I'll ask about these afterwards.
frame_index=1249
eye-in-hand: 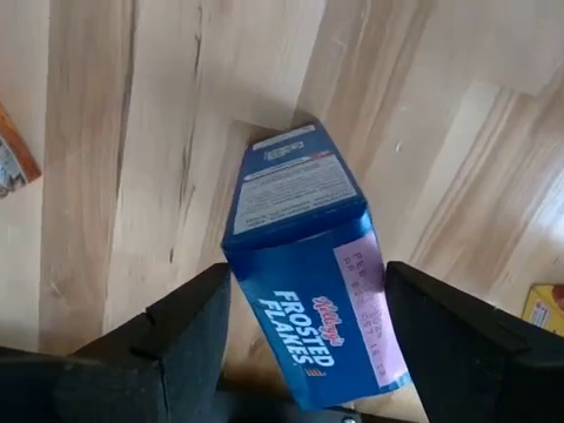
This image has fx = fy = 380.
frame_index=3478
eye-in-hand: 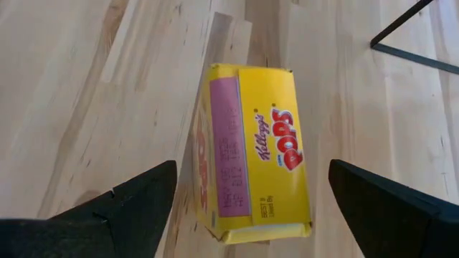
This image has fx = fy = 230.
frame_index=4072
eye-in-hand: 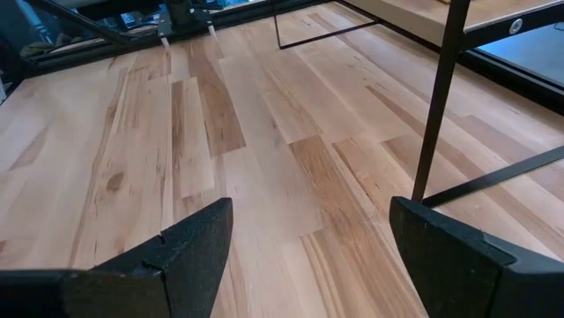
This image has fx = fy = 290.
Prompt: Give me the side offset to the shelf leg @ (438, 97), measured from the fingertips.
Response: Lining my fingers up with the shelf leg @ (438, 97) takes a sideways move of 3.1 inches to the right.

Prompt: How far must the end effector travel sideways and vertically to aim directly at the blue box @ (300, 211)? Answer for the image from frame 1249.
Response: The in-plane displacement between the gripper axis and the blue box @ (300, 211) amounts to 0.2 inches to the left and 0.8 inches up.

